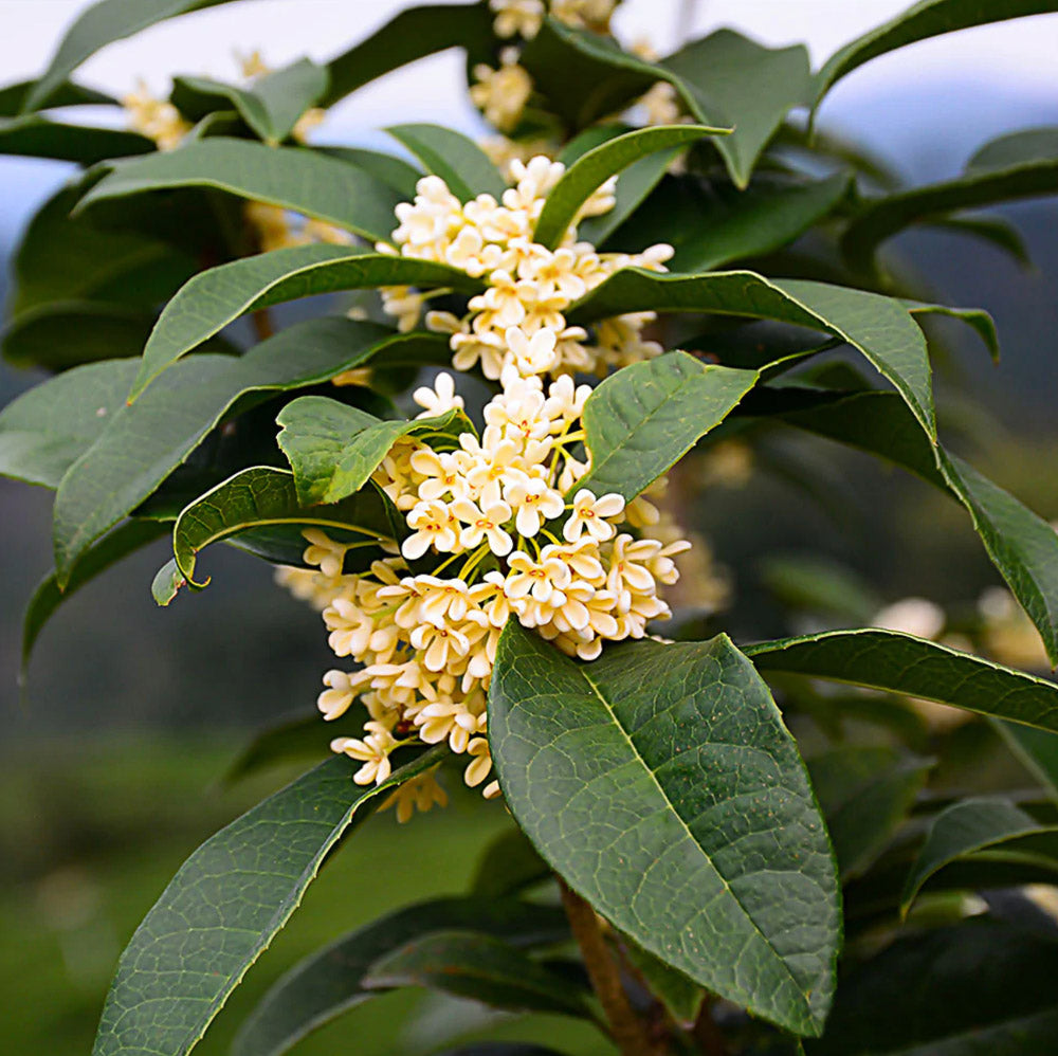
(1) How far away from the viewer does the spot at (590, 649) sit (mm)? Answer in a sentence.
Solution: The spot at (590, 649) has a depth from the camera of 279 mm.
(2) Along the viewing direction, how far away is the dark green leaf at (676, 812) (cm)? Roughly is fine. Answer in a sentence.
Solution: Seen from the camera, the dark green leaf at (676, 812) lies at a depth of 24 cm.
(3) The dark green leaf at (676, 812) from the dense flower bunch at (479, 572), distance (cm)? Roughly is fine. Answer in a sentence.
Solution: The dark green leaf at (676, 812) and the dense flower bunch at (479, 572) are 6 cm apart.
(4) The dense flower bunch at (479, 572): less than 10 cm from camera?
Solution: no
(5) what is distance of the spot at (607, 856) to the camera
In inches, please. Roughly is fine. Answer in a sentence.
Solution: The camera is separated from the spot at (607, 856) by 9 in.
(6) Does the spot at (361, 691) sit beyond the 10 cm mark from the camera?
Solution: yes
